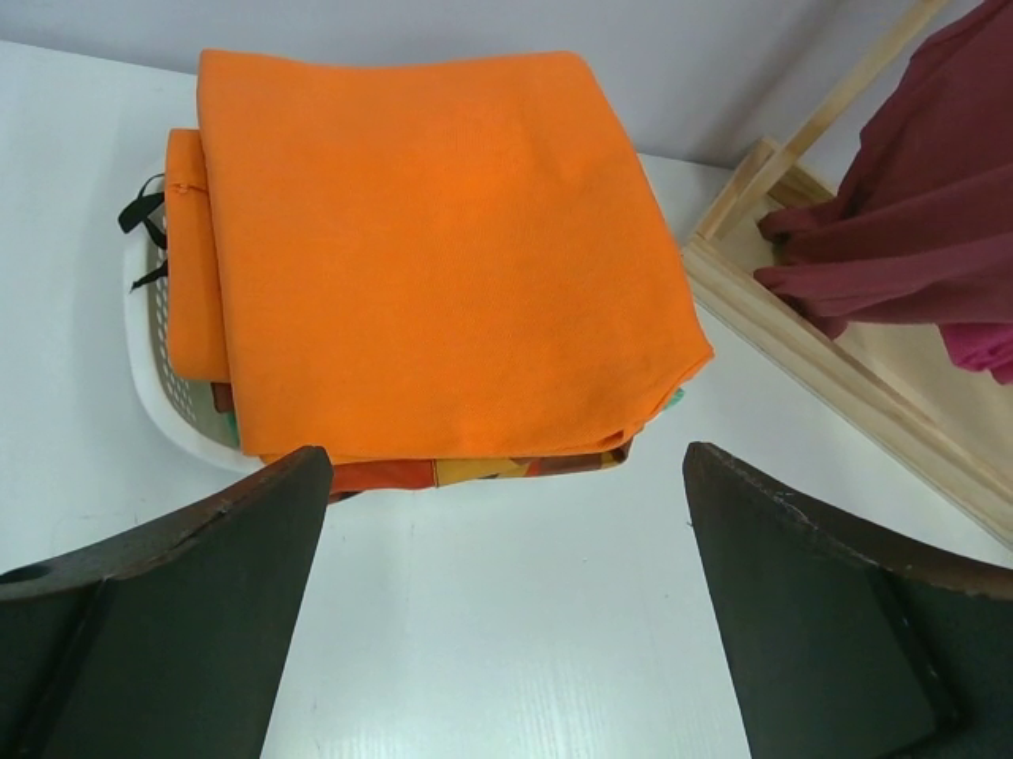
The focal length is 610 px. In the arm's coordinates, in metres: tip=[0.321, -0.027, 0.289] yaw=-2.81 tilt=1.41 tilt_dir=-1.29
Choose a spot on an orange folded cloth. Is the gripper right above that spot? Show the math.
Orange folded cloth: at (428, 237)
Spot straight below the gripper: (375, 614)
Error right in the picture ≈ -0.005 m (measured in the arm's xy plane; from this camera angle, the point appears right of the landing spot)
Error up in the picture ≈ 0.184 m
Picture right, in the arm's axes = (cos(yaw), sin(yaw)) = (cos(-2.81), sin(-2.81)) = (-0.946, -0.326)
Picture up, in the arm's axes = (-sin(yaw), cos(yaw)) = (0.326, -0.946)
Move = error right × picture right + error up × picture up = -0.005 × (-0.946, -0.326) + 0.184 × (0.326, -0.946) = (0.065, -0.172) m
Target = tip + move = (0.321, -0.027) + (0.065, -0.172) = (0.386, -0.199) m
Length of the move = √(0.065² + (-0.172)²) = 0.184 m
Lined up (within 0.02 m)? 0.184 ≥ 0.02, so no
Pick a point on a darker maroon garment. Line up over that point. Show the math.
Darker maroon garment: at (918, 206)
Spot straight below the gripper: (375, 614)
Error right in the picture ≈ 0.348 m
Error up in the picture ≈ 0.273 m
Picture right, in the arm's axes = (cos(yaw), sin(yaw)) = (cos(-2.81), sin(-2.81)) = (-0.946, -0.326)
Picture up, in the arm's axes = (-sin(yaw), cos(yaw)) = (0.326, -0.946)
Move = error right × picture right + error up × picture up = 0.348 × (-0.946, -0.326) + 0.273 × (0.326, -0.946) = (-0.240, -0.372) m
Target = tip + move = (0.321, -0.027) + (-0.240, -0.372) = (0.081, -0.399) m
Length of the move = √((-0.240)² + (-0.372)²) = 0.443 m
Lined up before moving (within 0.02 m)? 0.443 ≥ 0.02, so no
